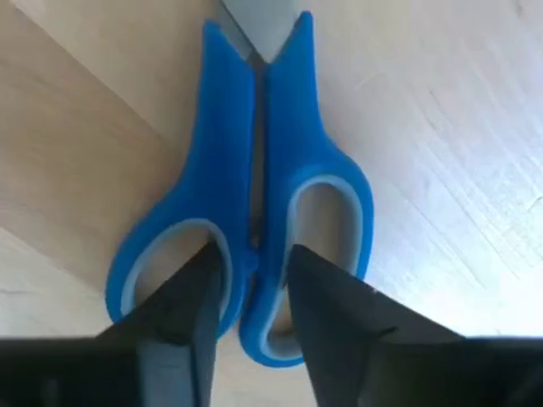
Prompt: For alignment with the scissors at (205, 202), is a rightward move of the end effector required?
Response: no

